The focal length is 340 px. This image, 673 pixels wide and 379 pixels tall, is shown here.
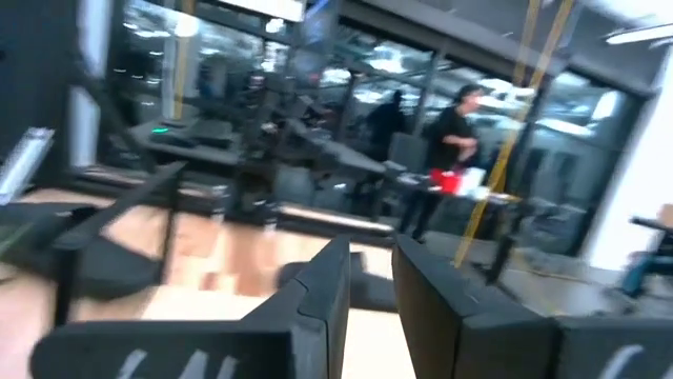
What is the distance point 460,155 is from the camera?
2.822 metres

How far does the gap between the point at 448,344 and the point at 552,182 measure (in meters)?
4.414

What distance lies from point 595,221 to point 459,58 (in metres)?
2.546

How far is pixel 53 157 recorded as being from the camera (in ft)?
2.052

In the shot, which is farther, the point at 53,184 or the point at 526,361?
the point at 53,184

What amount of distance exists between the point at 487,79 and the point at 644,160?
6.545ft

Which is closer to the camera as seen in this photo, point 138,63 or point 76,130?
point 76,130

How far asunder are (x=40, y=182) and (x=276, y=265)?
471mm

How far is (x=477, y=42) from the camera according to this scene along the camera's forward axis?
3355 mm

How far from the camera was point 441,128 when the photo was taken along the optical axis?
291.9cm

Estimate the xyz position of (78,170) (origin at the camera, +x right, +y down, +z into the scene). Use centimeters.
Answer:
(-54.3, -4.2, 69.3)

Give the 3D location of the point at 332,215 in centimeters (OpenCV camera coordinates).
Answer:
(-2.7, 6.8, 94.0)

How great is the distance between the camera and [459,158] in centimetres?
283.2

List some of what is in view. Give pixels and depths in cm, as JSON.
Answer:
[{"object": "person", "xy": [447, 137], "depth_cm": 282.4}]

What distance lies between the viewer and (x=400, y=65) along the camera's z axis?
11.059 ft

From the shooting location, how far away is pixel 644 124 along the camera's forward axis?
12.042 feet

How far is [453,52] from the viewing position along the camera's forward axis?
3.366 meters

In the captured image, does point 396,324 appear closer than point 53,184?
Yes
